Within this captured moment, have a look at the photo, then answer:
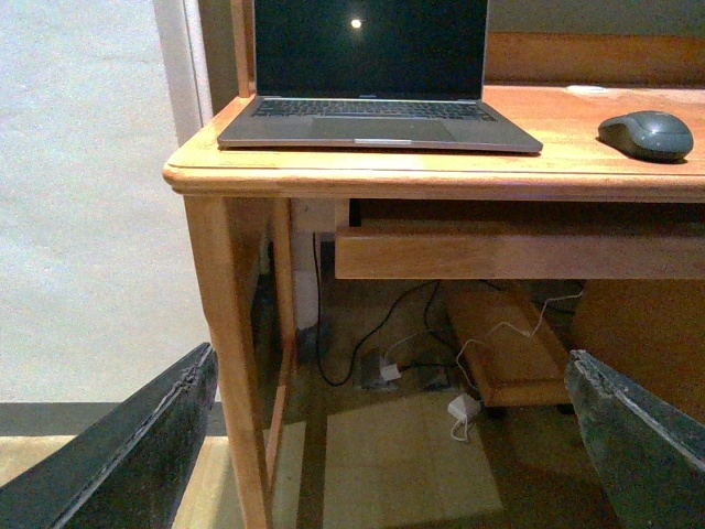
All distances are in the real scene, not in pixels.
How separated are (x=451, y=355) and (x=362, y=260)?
2.896 feet

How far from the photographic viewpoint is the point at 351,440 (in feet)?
3.19

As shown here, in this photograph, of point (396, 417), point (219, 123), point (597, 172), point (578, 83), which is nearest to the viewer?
point (597, 172)

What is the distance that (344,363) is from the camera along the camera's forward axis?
1.16 metres

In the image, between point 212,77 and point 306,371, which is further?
point 306,371

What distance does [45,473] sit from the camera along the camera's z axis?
63mm

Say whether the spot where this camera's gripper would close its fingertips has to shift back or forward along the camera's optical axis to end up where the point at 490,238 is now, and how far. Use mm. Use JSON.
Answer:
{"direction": "forward", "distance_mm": 286}

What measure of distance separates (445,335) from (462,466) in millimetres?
418

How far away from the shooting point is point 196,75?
0.62 meters

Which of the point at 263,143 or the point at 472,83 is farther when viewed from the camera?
the point at 472,83

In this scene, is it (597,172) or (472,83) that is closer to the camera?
(597,172)

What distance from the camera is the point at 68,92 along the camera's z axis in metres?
0.59

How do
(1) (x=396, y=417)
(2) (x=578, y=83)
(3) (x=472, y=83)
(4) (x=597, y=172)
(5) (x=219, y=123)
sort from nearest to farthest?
(4) (x=597, y=172) → (5) (x=219, y=123) → (3) (x=472, y=83) → (2) (x=578, y=83) → (1) (x=396, y=417)

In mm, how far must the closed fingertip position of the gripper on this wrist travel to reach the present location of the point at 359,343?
1132

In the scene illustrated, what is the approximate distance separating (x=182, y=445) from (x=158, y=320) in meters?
0.78

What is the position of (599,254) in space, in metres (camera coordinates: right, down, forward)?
(0.225, -0.015, 0.397)

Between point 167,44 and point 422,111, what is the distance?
0.36 m

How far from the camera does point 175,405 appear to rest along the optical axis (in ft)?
0.26

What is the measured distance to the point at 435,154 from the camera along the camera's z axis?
39.4 centimetres

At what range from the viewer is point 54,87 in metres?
0.59

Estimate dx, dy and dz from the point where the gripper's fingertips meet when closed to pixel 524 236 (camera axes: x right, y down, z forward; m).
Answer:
(0.144, -0.052, 0.285)

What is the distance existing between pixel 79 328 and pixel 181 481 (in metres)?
0.85

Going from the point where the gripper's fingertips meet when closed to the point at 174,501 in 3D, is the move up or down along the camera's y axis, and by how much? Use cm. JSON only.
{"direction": "down", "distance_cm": 2.3}

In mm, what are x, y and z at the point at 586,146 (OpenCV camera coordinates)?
(233, -124, 434)

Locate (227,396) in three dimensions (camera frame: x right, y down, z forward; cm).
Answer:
(-14.4, 14.5, 50.6)

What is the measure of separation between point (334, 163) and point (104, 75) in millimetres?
424

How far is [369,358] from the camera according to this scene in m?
1.19
